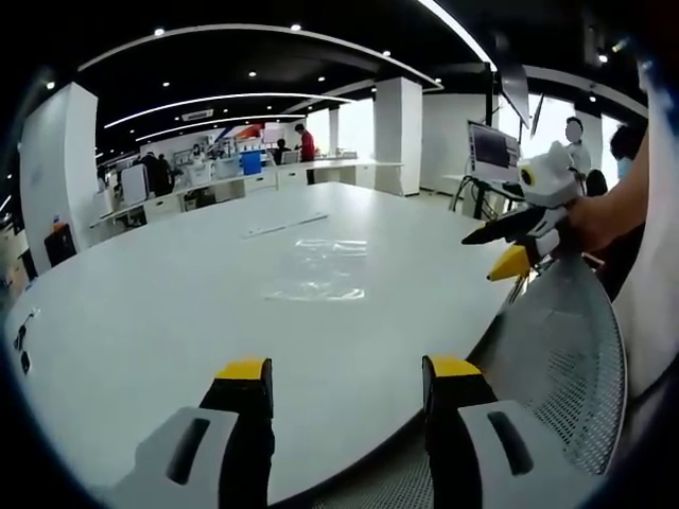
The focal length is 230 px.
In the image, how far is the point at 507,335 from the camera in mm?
233

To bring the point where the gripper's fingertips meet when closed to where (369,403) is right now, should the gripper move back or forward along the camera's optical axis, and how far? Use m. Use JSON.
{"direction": "forward", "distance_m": 0.069}

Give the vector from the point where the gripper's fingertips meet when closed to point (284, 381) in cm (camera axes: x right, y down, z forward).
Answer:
(-6.5, 9.1, 9.2)

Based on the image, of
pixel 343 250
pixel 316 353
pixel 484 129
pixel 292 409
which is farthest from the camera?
pixel 484 129

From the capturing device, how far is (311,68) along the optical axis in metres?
3.543

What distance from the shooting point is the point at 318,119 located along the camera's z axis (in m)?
6.210

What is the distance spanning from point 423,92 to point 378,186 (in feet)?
9.365

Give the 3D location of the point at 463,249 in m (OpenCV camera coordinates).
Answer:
(0.298, -0.013, 0.514)

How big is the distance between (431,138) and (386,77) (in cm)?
179.0

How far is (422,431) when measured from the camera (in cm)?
15.8

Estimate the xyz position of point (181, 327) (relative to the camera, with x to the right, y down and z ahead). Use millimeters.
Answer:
(-257, 114, 271)

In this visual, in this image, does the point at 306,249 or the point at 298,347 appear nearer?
the point at 298,347

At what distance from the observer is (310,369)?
0.766 feet

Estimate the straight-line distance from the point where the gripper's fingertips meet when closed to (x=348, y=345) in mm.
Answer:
159

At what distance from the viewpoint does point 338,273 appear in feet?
1.395

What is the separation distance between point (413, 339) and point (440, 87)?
5646 mm

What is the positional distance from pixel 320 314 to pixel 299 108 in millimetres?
7572

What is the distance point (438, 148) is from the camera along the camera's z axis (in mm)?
4517

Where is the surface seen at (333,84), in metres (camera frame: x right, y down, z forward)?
(-0.305, -4.426, 4.608)

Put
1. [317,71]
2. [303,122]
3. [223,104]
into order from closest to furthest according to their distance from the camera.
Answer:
1. [317,71]
2. [223,104]
3. [303,122]

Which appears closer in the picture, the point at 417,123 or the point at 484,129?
the point at 484,129

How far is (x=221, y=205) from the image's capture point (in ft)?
3.213

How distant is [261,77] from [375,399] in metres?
5.652

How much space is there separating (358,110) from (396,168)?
2530 millimetres

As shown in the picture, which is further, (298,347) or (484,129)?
(484,129)

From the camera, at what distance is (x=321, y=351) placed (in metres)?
0.259

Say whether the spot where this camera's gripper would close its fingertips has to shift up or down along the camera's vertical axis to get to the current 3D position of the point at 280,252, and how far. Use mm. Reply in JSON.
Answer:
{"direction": "up", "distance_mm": 55}
